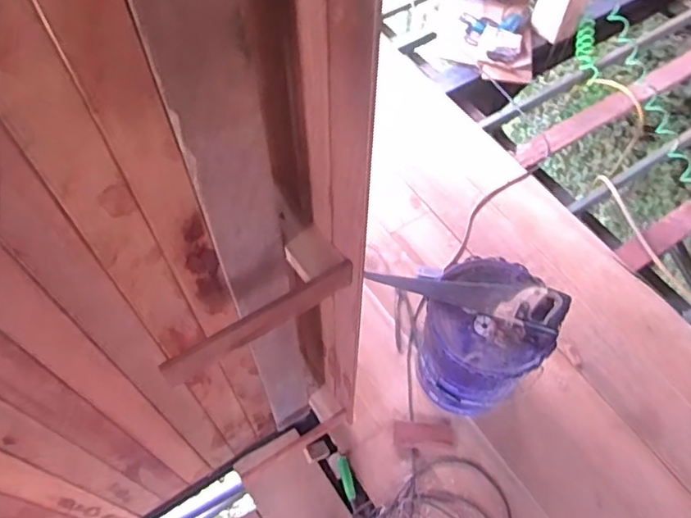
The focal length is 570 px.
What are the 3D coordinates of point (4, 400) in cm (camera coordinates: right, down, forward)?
(-43.9, 18.2, 73.7)

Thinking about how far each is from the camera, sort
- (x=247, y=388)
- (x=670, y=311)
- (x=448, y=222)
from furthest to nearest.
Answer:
1. (x=448, y=222)
2. (x=670, y=311)
3. (x=247, y=388)

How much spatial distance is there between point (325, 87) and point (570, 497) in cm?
129.2

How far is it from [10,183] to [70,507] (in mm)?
808

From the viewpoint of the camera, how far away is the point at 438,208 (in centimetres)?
187.2

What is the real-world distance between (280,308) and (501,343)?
0.660 m

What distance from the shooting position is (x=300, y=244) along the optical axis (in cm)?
85.4

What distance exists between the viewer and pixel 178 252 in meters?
0.734

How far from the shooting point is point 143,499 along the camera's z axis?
1.267 metres

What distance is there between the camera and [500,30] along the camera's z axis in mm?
2235

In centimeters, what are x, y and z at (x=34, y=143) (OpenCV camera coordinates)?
(-27.3, -10.2, 50.3)

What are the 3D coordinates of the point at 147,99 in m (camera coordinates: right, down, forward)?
(-0.186, -0.150, 0.540)

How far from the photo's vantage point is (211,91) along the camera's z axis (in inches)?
22.28

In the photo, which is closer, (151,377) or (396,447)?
(151,377)

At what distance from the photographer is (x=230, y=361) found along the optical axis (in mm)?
1067

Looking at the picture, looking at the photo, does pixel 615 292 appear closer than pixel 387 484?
No

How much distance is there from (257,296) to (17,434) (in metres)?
0.391

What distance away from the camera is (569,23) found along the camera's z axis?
2293 mm

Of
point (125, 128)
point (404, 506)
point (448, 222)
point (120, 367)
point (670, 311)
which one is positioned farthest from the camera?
point (448, 222)

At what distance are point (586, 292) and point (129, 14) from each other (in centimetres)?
160.1

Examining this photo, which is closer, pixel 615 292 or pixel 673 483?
pixel 673 483

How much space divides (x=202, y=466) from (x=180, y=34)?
1140 millimetres

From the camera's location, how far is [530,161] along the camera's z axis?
81.33 inches
